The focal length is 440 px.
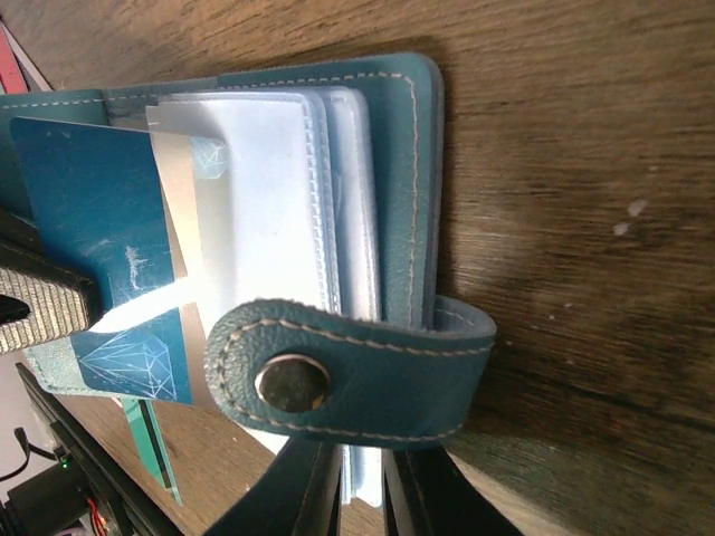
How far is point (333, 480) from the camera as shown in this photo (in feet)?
0.248

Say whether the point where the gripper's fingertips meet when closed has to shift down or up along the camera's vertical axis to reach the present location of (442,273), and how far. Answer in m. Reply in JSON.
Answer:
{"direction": "up", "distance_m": 0.033}

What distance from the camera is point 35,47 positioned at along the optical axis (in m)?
0.177

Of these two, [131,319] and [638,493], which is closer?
[638,493]

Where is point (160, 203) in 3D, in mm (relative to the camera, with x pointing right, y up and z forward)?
(-47, 15, 105)

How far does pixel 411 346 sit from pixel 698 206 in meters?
0.039

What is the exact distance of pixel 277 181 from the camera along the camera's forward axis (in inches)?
3.07

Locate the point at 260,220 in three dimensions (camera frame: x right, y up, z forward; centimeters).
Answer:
(-1.8, 0.9, 8.5)

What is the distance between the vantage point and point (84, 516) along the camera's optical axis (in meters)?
0.464

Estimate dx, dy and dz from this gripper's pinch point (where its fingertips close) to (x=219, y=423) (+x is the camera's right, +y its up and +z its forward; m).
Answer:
(-0.057, -0.029, 0.082)

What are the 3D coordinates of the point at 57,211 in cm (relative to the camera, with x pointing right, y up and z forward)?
(-7.6, 1.4, 11.1)

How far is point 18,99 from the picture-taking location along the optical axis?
115 millimetres

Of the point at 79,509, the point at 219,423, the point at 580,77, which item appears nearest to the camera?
the point at 580,77

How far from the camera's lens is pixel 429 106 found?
0.216 feet

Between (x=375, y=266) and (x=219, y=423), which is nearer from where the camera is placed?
(x=375, y=266)

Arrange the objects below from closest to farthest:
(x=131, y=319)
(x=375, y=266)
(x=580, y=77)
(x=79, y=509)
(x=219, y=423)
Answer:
(x=580, y=77), (x=375, y=266), (x=131, y=319), (x=219, y=423), (x=79, y=509)

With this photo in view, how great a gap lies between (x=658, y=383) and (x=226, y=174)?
81mm

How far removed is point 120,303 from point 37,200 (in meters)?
0.033

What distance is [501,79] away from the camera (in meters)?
0.062

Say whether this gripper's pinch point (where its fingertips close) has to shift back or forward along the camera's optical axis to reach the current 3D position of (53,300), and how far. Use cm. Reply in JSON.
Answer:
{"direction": "forward", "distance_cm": 2.1}

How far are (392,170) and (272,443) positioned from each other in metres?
0.111

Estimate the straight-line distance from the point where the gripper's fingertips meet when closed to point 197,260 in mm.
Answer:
55

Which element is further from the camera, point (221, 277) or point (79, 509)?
point (79, 509)

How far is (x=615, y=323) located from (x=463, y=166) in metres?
0.032

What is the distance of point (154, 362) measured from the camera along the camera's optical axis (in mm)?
130

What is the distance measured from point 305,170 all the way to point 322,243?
13 mm

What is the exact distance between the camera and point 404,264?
74 millimetres
